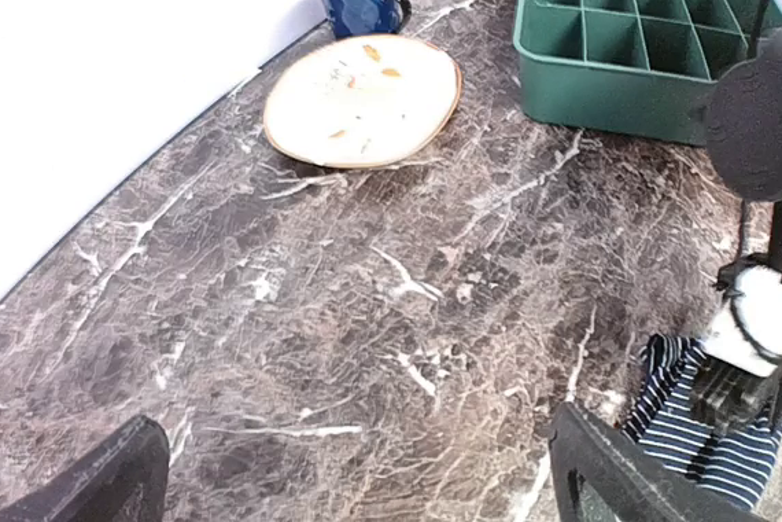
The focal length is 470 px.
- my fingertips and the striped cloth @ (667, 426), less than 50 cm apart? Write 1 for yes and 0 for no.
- 1
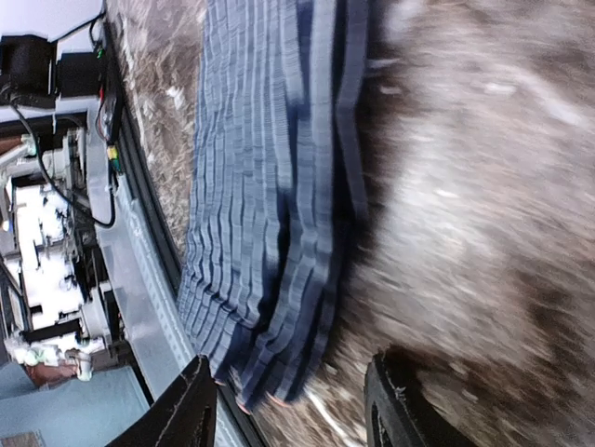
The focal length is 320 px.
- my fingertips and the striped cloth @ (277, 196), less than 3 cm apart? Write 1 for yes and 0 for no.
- 0
